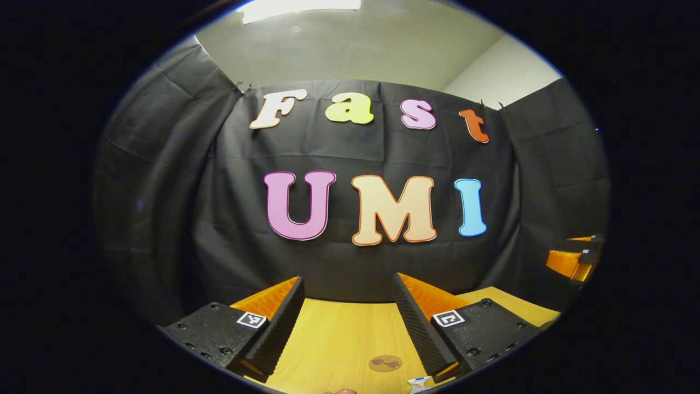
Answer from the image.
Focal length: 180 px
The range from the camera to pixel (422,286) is 11.9 centimeters.
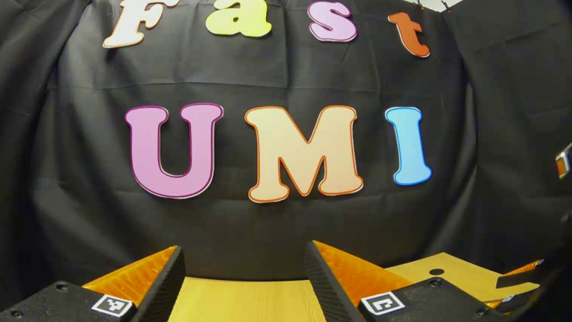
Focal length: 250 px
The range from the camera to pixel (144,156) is 61.0 centimeters.
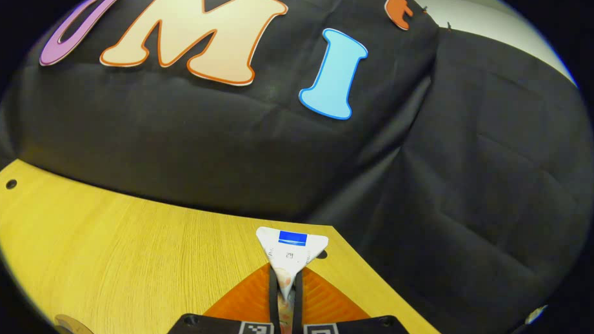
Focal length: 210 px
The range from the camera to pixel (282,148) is 52.1 centimeters.
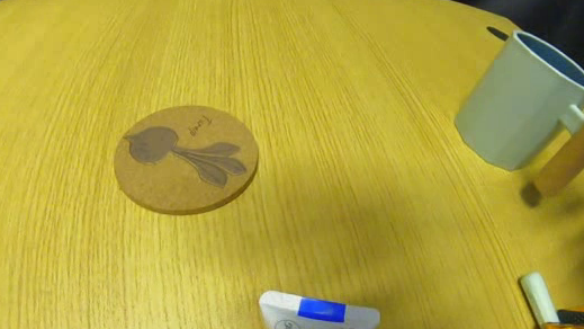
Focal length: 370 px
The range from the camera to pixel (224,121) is 23.9 centimeters.
